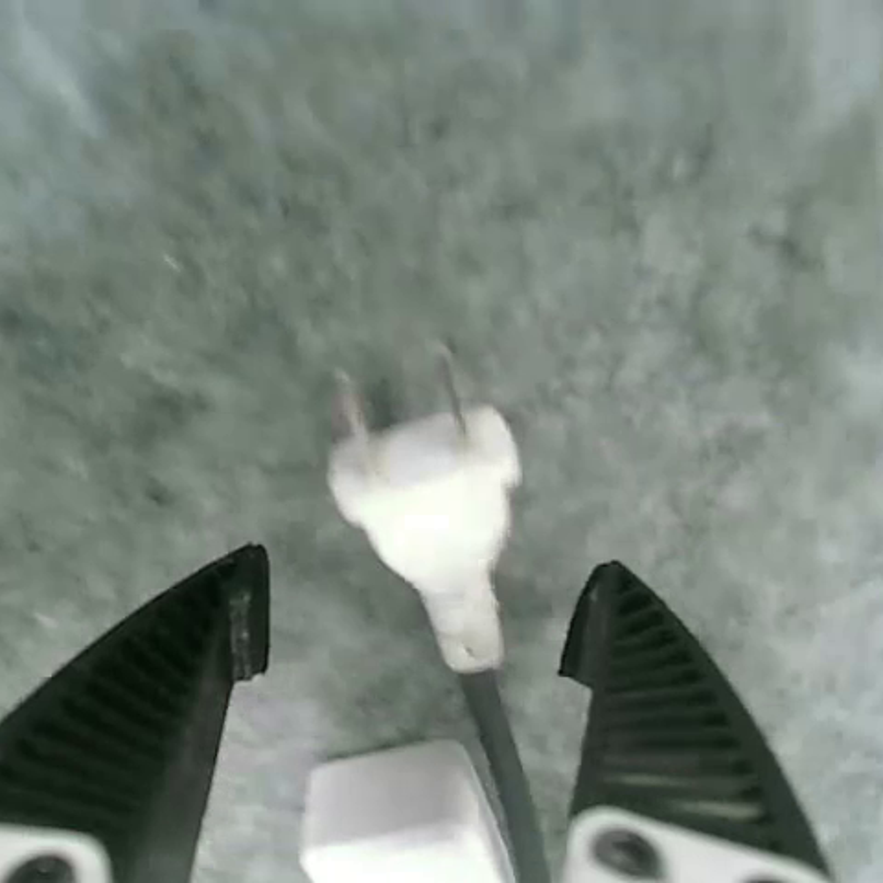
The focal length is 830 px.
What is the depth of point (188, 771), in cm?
9.8
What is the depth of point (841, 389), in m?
0.112
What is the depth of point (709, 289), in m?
0.106
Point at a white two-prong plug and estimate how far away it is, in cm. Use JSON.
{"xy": [429, 482], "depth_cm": 11.0}
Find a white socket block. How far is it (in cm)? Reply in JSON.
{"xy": [400, 814], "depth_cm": 13.4}
